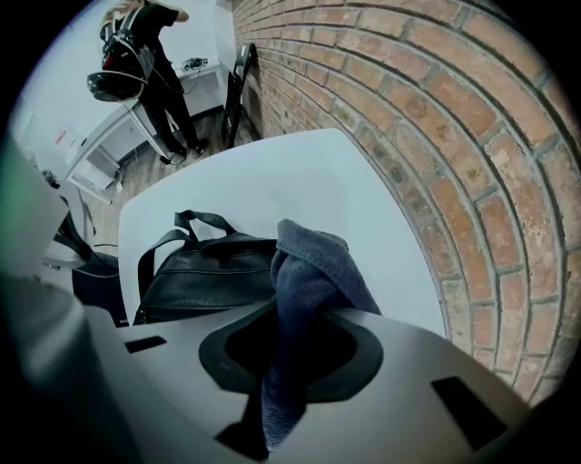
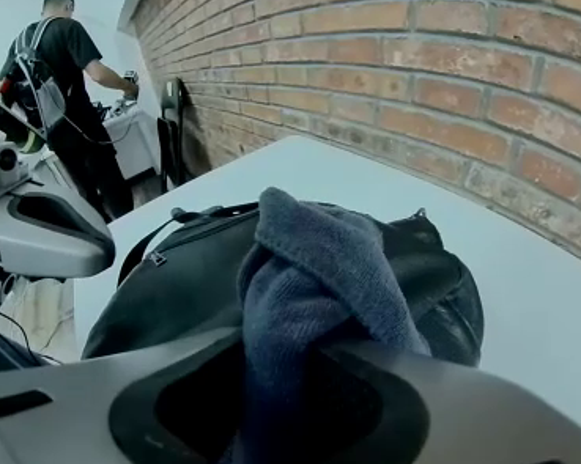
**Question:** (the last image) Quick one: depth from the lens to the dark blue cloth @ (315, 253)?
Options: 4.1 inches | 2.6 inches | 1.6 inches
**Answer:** 4.1 inches

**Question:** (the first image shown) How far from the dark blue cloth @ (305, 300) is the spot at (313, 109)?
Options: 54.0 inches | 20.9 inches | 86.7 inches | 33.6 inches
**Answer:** 20.9 inches

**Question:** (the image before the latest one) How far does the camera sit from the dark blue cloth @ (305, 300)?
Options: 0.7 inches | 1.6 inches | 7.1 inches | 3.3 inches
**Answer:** 3.3 inches

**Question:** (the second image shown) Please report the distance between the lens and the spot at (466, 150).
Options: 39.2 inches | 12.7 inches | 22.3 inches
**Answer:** 12.7 inches

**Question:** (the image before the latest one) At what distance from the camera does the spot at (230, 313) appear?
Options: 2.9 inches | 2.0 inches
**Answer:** 2.9 inches

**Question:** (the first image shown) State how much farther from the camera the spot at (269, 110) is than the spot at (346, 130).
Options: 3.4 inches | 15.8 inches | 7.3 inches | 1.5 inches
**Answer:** 15.8 inches

